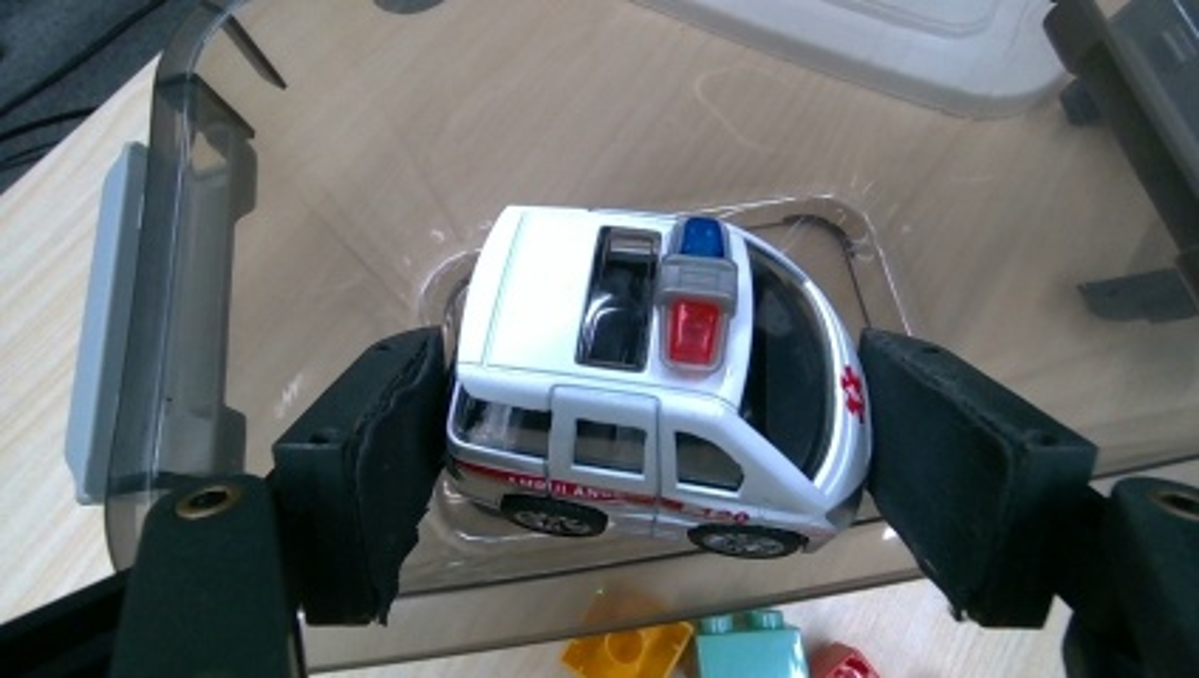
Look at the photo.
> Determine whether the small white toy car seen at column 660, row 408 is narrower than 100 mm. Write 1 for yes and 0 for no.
1
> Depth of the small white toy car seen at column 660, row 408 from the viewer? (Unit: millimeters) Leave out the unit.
80
